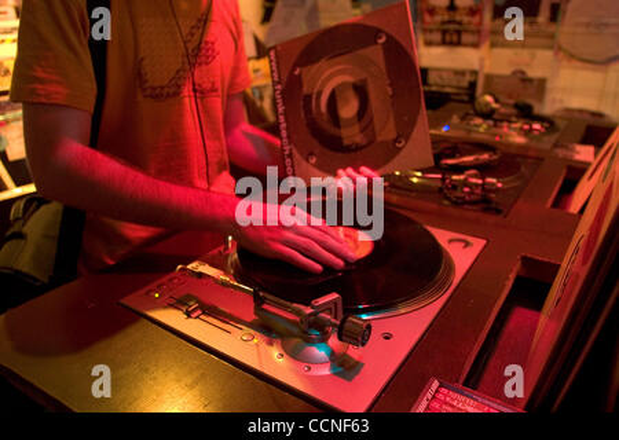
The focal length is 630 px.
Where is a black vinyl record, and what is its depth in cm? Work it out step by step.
Pixel: (367, 278)
Endpoints: (241, 281), (450, 267)
Span in the image = √((450 − 241)² + (281 − 267)²) = 209 px
Physical span ≈ 29.0 cm
Depth = focal length × physical span / span in the image = 630 × 29.0 / 209 = 87.4 cm
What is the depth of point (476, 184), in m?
1.121
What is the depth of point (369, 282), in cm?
85.4
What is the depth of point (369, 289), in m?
0.839
